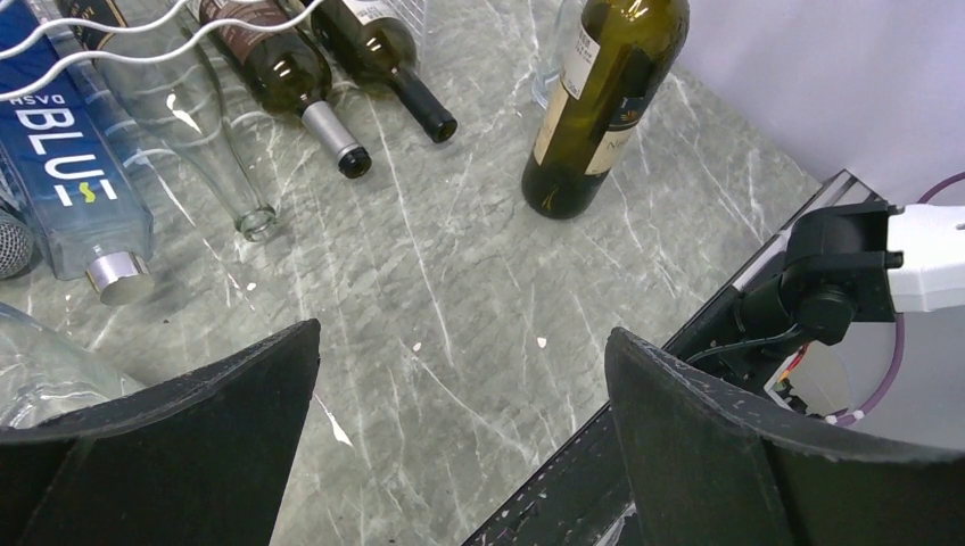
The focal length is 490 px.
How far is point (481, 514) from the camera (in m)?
0.353
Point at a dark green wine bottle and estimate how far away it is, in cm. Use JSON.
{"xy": [275, 59], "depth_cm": 41.9}
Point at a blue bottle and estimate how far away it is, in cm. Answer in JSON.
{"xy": [82, 207], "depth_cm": 31.9}
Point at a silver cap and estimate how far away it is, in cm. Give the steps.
Position in the image: (118, 275)
Opposite edges: (109, 255), (132, 301)
Span in pixels = sqrt((132 - 109)**2 + (301 - 255)**2) = 51 px
True span ~ 3.4 cm
Distance from the camera = focal length * true span / span in pixels = 490 * 3.4 / 51 = 32.7 cm
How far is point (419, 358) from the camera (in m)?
0.396
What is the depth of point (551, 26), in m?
0.628
